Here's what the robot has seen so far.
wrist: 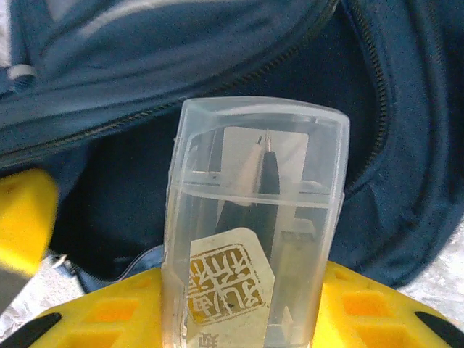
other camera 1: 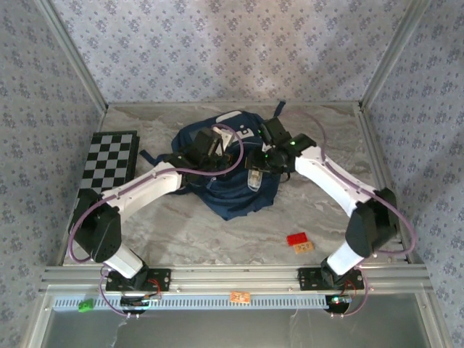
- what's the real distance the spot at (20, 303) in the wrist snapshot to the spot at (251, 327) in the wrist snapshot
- 480 mm.
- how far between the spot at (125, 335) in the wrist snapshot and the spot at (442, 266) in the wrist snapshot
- 233 mm.
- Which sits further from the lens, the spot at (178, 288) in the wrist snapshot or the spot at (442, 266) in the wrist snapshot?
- The spot at (442, 266) in the wrist snapshot.
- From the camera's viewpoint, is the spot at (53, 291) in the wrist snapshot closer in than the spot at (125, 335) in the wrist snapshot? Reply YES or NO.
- NO.
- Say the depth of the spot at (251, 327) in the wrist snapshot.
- 72 mm.
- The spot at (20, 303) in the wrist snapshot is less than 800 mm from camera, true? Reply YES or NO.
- YES.
